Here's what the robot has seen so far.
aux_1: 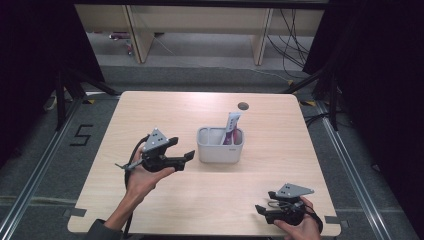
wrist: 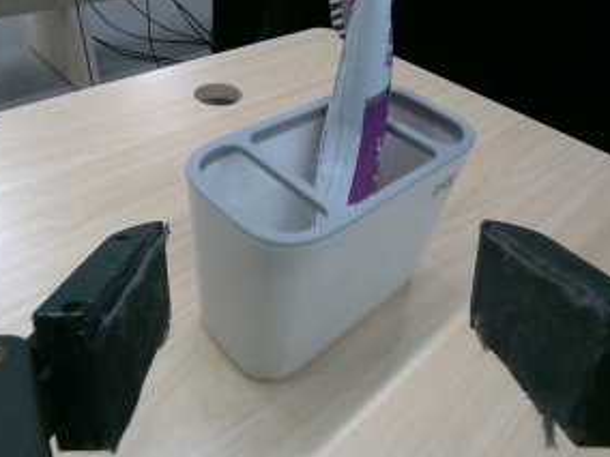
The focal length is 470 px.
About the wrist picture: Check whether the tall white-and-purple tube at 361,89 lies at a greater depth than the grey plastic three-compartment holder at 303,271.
yes
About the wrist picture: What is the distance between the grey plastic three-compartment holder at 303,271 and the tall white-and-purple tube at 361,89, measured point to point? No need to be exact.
~10 centimetres
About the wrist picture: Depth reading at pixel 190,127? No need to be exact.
~42 centimetres
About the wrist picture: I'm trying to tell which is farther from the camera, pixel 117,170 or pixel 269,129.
pixel 117,170
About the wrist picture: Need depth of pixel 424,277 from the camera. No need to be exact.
~32 centimetres
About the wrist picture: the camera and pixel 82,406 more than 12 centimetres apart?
no
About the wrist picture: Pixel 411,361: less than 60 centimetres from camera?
yes
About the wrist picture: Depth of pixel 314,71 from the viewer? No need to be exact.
~55 centimetres
